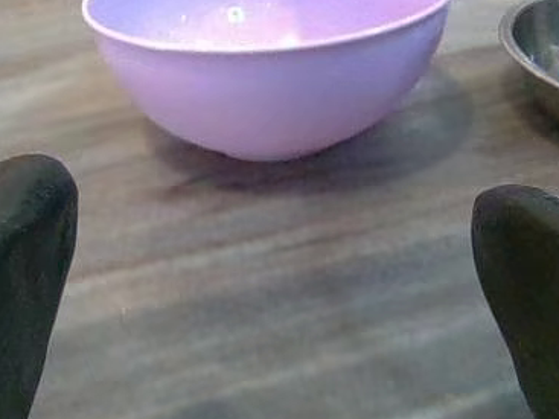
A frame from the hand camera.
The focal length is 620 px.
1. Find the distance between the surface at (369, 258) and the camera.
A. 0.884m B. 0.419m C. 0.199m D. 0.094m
C. 0.199m
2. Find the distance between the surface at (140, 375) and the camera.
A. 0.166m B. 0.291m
A. 0.166m
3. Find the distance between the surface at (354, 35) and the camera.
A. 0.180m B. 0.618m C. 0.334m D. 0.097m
A. 0.180m
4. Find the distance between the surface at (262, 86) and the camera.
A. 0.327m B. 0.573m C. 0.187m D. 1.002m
C. 0.187m
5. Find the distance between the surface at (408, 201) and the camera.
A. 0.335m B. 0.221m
B. 0.221m
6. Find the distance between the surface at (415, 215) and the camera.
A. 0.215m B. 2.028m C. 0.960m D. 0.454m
A. 0.215m
